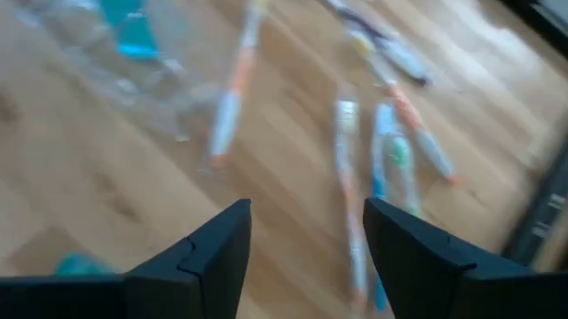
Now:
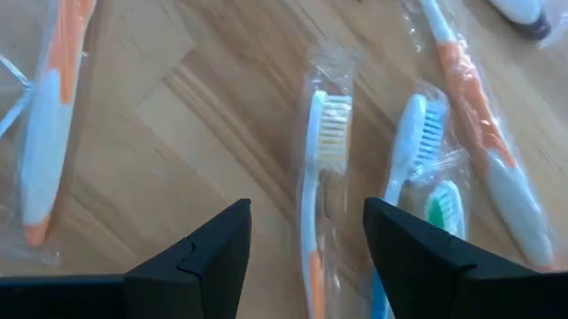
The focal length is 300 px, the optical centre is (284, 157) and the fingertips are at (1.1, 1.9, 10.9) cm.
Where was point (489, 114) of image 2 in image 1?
[411, 109]
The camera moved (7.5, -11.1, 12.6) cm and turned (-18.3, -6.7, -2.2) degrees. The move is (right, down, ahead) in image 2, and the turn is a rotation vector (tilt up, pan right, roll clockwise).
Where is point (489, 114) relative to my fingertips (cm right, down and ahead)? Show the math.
In image 1: (411, 109)
Lens distortion: small
Corrected for the turn = (411, 109) rotated by (18.3, 6.7, 2.2) degrees = (477, 1)
Parallax in y = 1 - 114 = -113 px
Pixels from centre = 1 - 157 = -156 px
Depth = (focal length * move down - pixels from centre * move ahead) / parallax = (300 * (-11.1) - (-156) * 12.6) / (-113) = (-3330 - (-1965.6)) / (-113) = -1364.4 / (-113) = 12.1 cm
Right of the camera = (x - centre x) * depth / focal length = (489 - 284) * 12.1 / 300 = 8.3 cm
Down from the camera = (y - centre y) * depth / focal length = (114 - 157) * 12.1 / 300 = -1.7 cm
Offset = (right, down, depth) - fingertips = (8.3, -1.7, 12.1) - (1.1, 1.9, 10.9) = (7.2, -3.6, 1.2) cm
Between the fingers? no
